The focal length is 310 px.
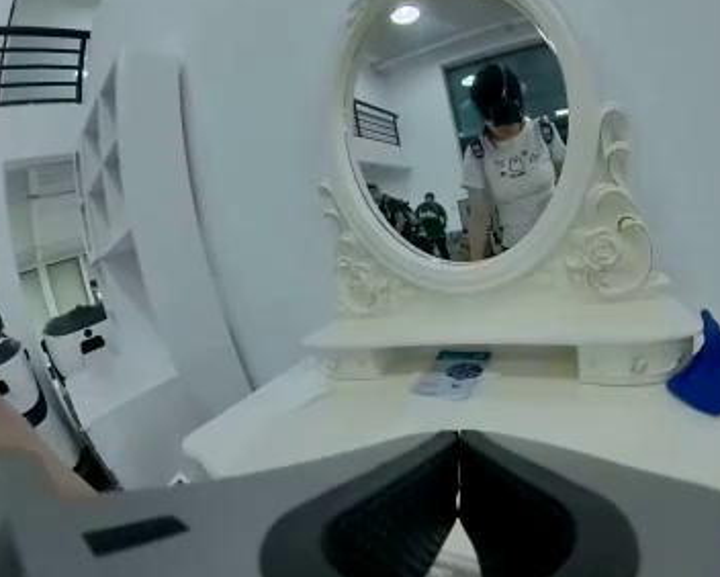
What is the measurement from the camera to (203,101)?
999 mm

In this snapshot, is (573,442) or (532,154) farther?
(532,154)

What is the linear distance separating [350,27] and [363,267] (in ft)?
1.687

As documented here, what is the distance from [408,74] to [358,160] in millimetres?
209

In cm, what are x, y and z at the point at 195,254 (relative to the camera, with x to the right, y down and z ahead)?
(-60.6, -11.6, 114.0)

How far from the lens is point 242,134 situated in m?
0.892

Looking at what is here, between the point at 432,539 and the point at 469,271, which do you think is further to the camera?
the point at 469,271

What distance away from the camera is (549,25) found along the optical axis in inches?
13.28

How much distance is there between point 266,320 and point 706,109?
3.987 feet

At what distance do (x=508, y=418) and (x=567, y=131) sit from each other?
46.5cm

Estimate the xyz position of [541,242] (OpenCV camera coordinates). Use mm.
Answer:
(299, -78, 454)

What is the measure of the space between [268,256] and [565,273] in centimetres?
79.6

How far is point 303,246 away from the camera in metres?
0.838

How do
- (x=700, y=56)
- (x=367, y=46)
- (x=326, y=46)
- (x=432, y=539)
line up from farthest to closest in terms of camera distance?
1. (x=326, y=46)
2. (x=367, y=46)
3. (x=700, y=56)
4. (x=432, y=539)

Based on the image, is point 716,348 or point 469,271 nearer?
point 716,348

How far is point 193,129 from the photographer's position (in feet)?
3.517

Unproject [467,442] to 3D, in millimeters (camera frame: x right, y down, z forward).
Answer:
(32, 50, 90)

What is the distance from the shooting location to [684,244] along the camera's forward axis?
1.029ft

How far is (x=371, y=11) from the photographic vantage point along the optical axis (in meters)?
0.512

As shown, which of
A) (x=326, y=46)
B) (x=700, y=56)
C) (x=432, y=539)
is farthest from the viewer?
(x=326, y=46)

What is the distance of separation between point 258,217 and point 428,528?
0.949 m

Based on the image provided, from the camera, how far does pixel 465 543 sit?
0.772ft

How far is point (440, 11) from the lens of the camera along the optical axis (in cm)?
45.5
